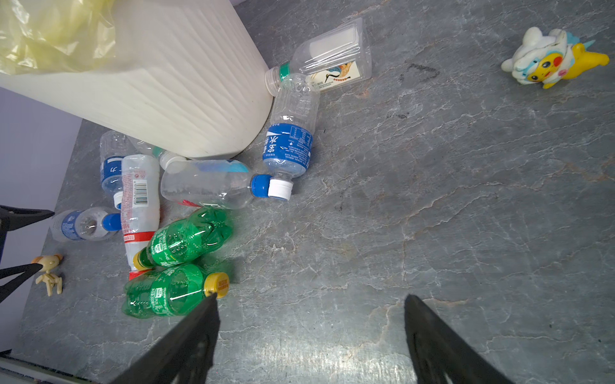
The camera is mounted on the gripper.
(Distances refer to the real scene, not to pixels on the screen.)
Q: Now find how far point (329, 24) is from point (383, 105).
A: 0.19 metres.
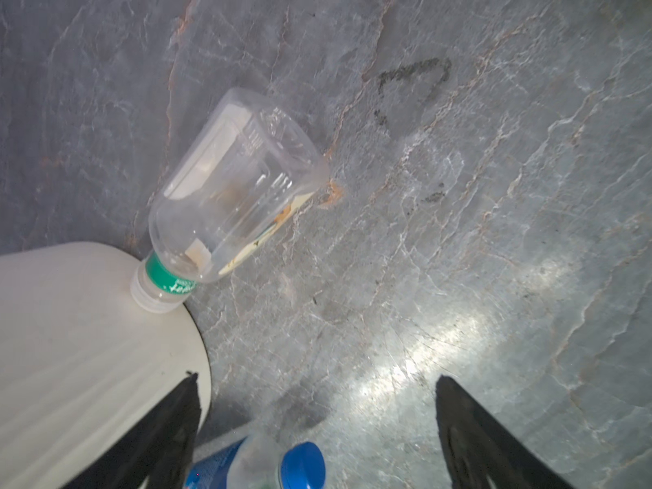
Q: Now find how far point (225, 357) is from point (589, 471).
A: 0.28 metres.
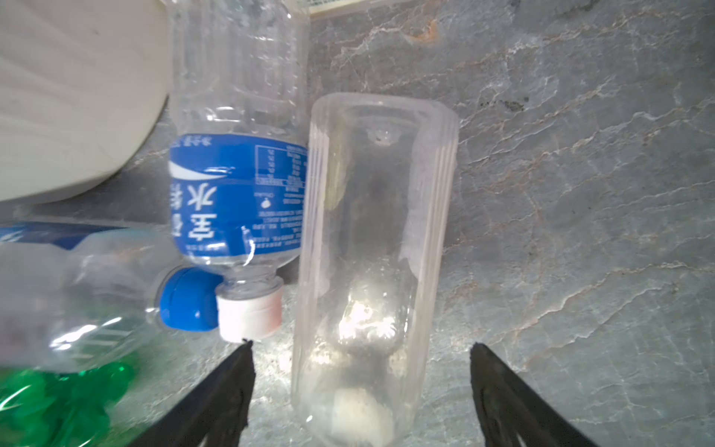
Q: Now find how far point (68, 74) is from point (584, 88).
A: 0.27 metres.
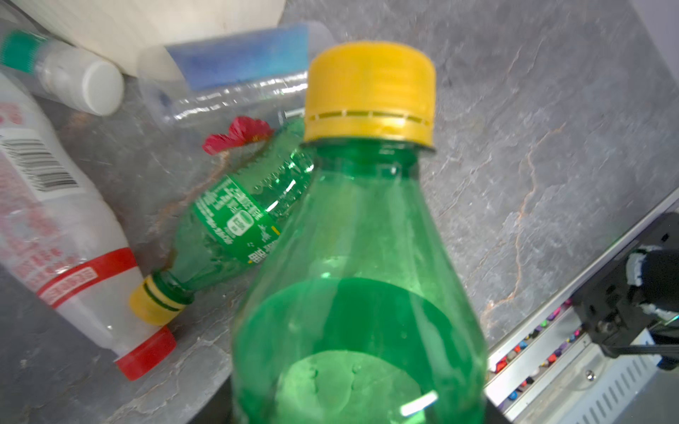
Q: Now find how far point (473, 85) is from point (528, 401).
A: 0.31 metres.
